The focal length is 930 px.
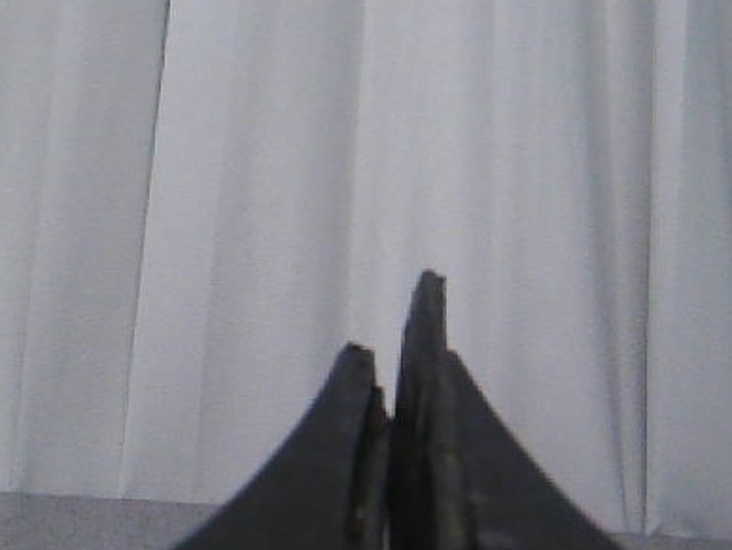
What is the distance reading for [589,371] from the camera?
2.586 ft

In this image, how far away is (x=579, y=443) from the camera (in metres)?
0.795

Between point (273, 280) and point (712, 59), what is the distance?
1.356 ft

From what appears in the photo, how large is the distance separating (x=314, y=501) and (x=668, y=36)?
0.749m

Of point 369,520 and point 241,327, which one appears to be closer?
point 369,520

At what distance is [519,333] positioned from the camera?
0.790 metres

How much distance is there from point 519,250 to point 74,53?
0.412 metres

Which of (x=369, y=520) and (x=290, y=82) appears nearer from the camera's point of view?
(x=369, y=520)

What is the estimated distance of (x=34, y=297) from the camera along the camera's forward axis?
2.622 feet

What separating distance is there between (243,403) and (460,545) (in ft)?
2.416

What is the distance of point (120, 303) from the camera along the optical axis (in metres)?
0.802

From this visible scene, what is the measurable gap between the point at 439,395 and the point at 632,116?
2.375ft

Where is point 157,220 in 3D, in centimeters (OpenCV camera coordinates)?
(-17.6, -4.7, 79.6)

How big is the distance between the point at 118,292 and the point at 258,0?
10.84 inches

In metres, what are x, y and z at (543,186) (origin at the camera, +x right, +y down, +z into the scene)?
(0.151, -0.075, 0.780)

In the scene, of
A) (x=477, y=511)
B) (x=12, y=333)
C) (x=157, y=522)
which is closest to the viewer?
(x=477, y=511)

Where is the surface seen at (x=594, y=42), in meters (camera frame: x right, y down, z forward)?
(0.198, -0.201, 0.783)

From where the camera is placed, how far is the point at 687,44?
746 millimetres

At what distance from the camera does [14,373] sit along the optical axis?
807 mm

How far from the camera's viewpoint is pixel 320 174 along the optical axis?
31.27 inches

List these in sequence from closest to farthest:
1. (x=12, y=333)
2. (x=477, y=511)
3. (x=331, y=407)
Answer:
(x=477, y=511)
(x=331, y=407)
(x=12, y=333)

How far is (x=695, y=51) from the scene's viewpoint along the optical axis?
74.9 centimetres
